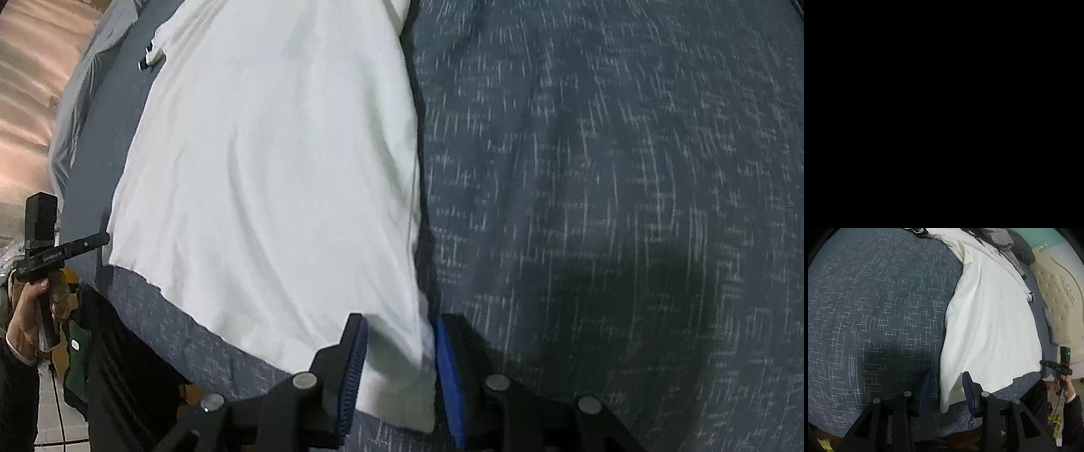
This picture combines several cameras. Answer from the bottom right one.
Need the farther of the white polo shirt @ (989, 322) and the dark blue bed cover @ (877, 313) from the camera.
white polo shirt

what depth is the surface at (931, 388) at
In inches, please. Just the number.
4.7

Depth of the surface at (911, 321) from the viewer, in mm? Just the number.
121

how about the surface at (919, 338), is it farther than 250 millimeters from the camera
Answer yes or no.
No.

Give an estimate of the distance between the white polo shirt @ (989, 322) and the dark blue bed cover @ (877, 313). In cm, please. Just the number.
18.1

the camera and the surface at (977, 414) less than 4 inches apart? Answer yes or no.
Yes.

